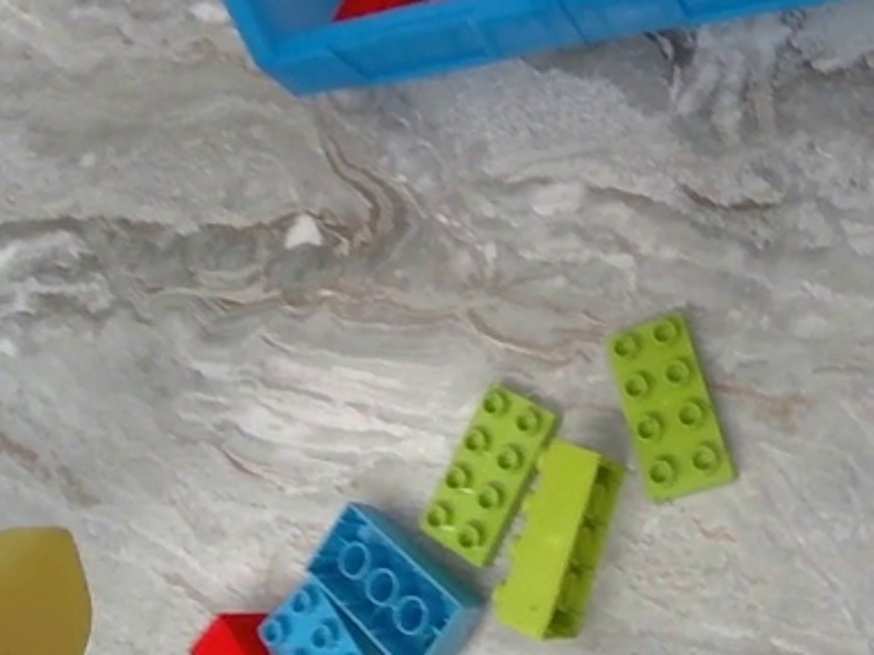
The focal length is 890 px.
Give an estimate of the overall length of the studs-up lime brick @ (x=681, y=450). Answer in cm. Taking its longest dimension, the studs-up lime brick @ (x=681, y=450) measures about 6cm.
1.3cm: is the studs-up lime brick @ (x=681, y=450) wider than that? Yes.
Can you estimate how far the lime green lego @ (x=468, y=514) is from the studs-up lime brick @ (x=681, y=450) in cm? The 3D distance between the studs-up lime brick @ (x=681, y=450) and the lime green lego @ (x=468, y=514) comes to 9cm.
